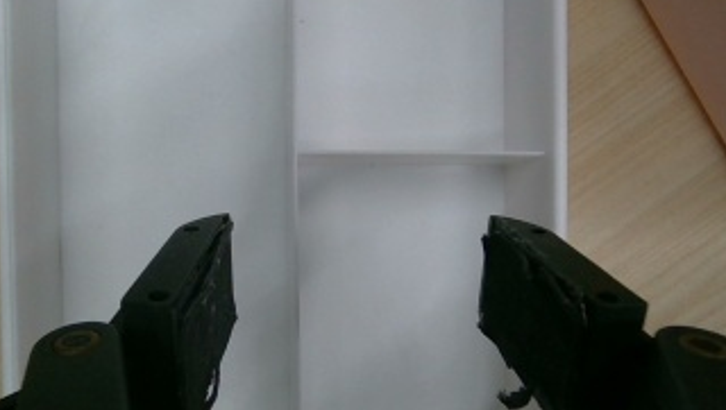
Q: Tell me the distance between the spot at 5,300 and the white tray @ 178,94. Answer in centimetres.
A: I get 7.8 centimetres.
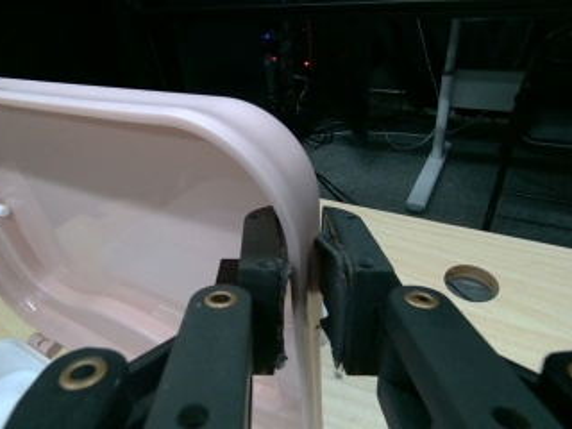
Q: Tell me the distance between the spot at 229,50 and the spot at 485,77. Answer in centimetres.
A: I get 93.8 centimetres.
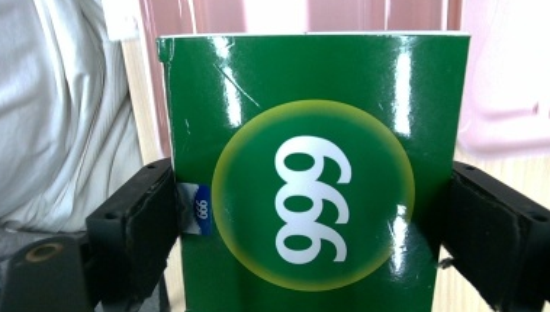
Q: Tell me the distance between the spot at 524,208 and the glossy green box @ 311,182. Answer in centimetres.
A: I get 4.5 centimetres.
